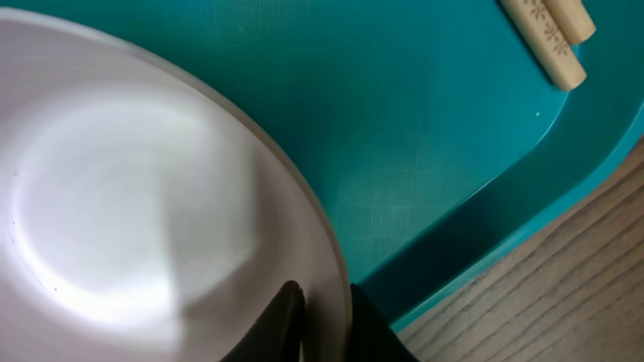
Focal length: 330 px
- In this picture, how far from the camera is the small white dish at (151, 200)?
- 4.0 in
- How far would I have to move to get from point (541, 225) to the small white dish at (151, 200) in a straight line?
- 4.8 in
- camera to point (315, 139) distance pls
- 4.2 in
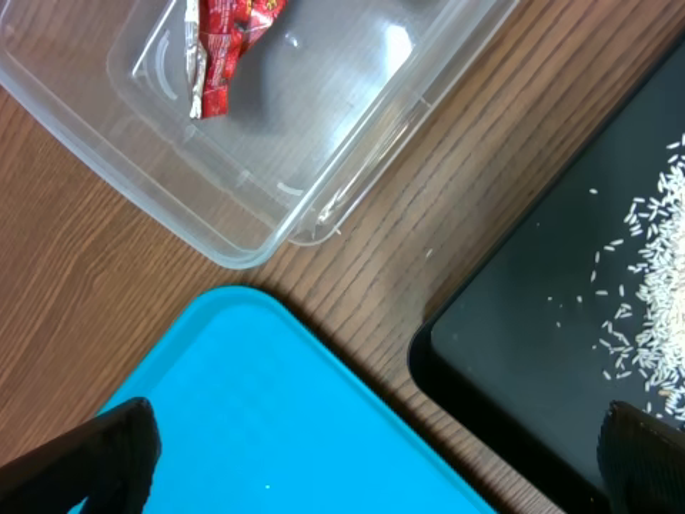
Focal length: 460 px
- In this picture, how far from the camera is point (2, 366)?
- 15.1 in
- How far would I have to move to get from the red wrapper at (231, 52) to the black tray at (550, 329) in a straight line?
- 9.6 in
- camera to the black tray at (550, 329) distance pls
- 10.6 in
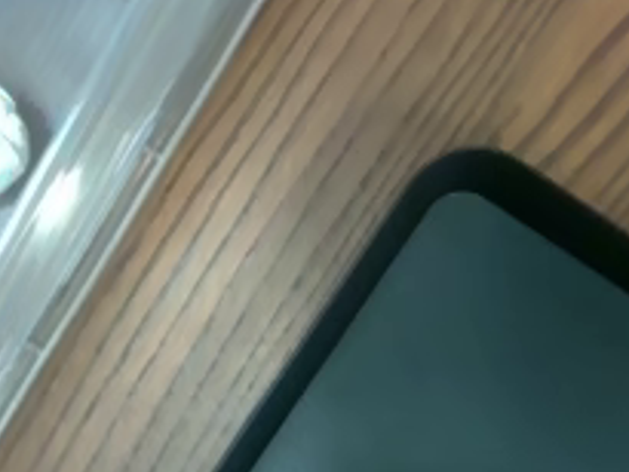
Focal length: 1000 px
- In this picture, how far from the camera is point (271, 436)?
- 14.3 in
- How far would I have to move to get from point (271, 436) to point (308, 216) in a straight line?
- 3.2 in
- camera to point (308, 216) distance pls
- 14.5 in
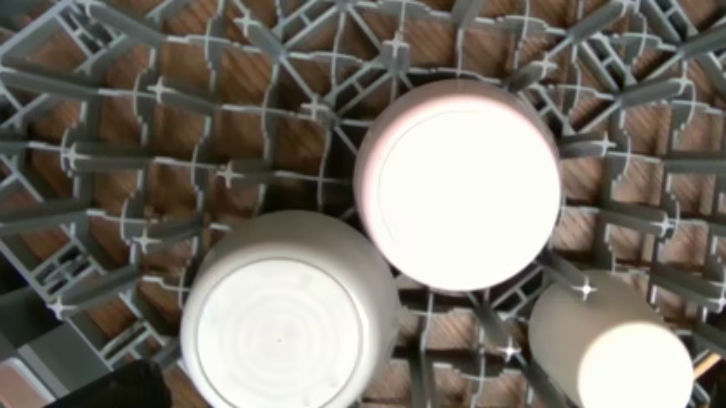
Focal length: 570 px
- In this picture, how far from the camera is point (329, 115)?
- 13.8 in
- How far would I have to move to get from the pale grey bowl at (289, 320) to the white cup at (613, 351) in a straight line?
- 6.3 in
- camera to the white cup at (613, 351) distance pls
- 10.2 in
